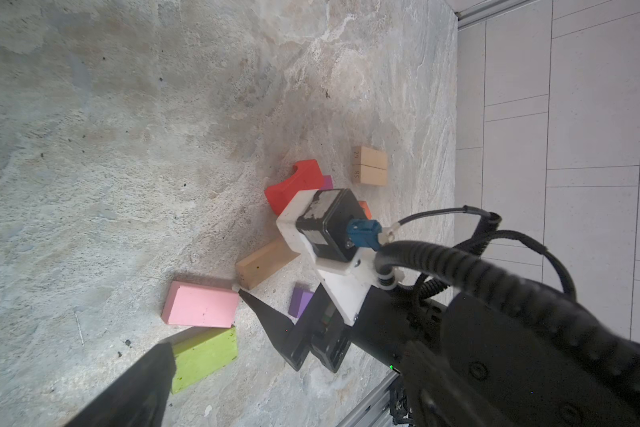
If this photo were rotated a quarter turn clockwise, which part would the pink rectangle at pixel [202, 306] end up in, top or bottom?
Top.
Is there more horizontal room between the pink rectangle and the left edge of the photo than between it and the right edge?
No.
